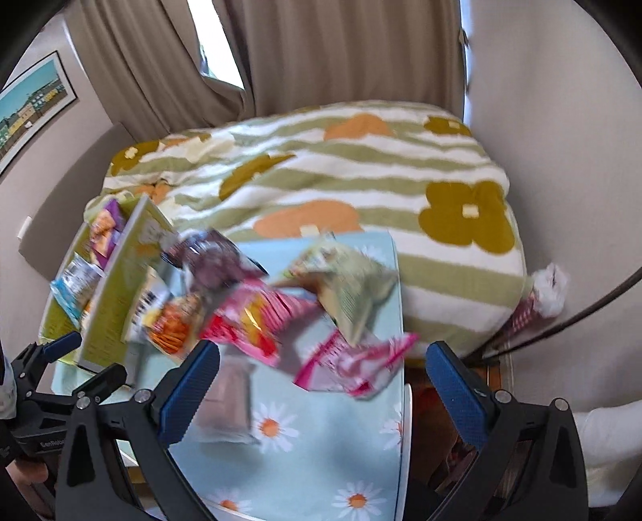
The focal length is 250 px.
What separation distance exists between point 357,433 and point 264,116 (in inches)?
60.05

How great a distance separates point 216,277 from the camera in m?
0.305

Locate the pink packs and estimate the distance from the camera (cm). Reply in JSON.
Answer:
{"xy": [353, 361], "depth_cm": 21.7}

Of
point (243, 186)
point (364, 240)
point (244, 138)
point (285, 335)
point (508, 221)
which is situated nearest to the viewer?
point (285, 335)

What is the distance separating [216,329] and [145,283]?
0.149 metres

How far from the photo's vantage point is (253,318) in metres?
0.231

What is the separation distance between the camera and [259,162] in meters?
0.801

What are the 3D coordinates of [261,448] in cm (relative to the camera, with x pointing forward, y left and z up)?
(22.0, 6.8, -19.8)

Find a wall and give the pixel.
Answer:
(562, 160)

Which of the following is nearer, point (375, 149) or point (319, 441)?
point (319, 441)

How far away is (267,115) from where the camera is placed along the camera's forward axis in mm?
1206

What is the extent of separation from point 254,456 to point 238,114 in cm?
156.8

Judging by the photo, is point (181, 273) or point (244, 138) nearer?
point (181, 273)

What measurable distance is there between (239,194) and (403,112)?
0.745 meters

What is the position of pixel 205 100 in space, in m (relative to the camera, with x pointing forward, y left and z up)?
(1.064, 0.678, 1.017)

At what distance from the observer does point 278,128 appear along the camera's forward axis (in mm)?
904

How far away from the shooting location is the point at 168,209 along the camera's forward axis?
0.806 m

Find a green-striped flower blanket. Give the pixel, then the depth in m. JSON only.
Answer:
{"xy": [361, 180], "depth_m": 0.685}

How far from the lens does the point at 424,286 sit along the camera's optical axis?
495 mm

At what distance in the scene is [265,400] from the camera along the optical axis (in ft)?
0.825
